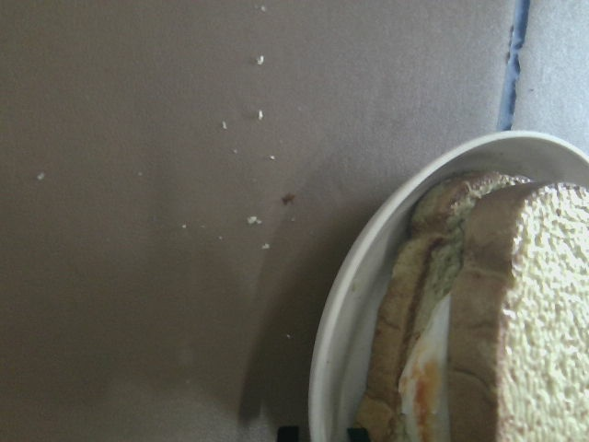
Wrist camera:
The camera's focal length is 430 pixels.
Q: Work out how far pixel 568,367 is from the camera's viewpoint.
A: I'd estimate 14.8 centimeters.
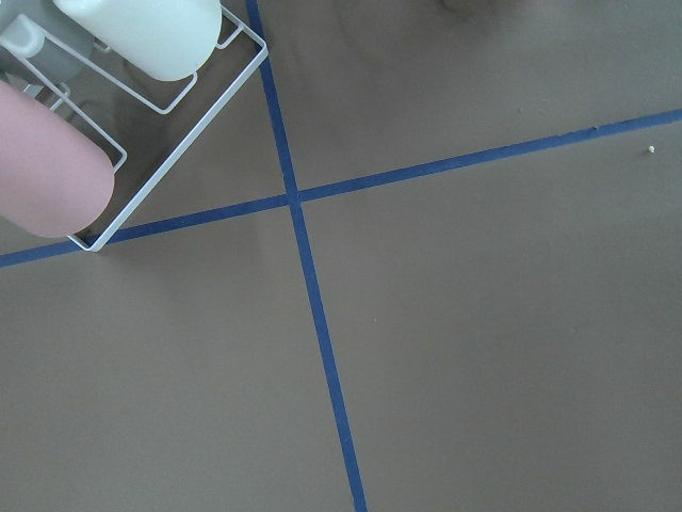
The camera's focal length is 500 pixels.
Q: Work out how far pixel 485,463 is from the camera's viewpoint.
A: I'd estimate 40.6 centimeters.
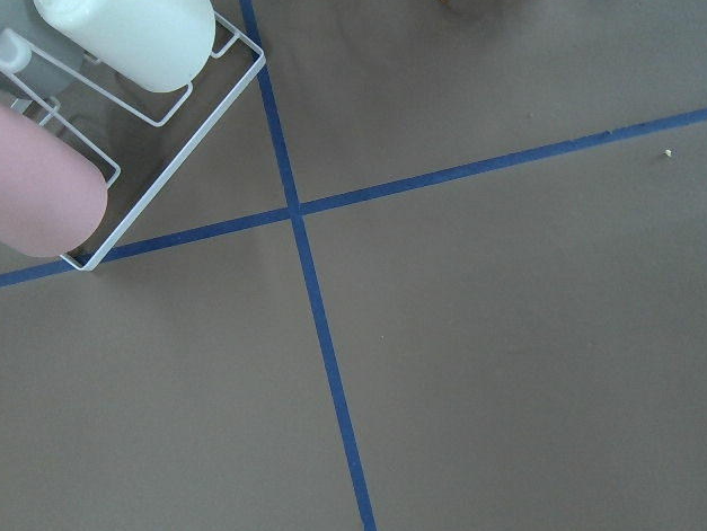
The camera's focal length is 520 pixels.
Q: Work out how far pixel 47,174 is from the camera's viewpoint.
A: I'd estimate 30.8 centimeters.
